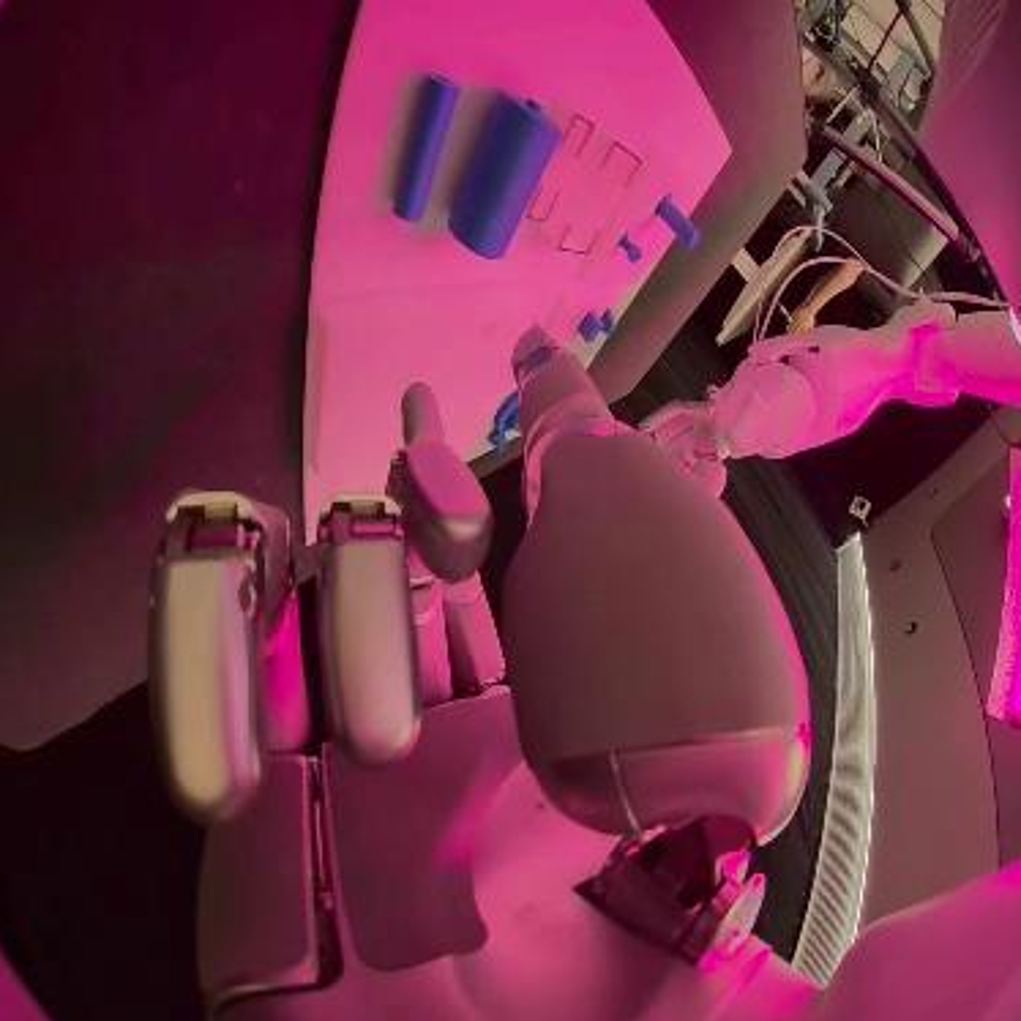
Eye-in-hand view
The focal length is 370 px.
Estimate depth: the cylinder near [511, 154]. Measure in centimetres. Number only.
13.3
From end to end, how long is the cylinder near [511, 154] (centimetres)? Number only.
6.0
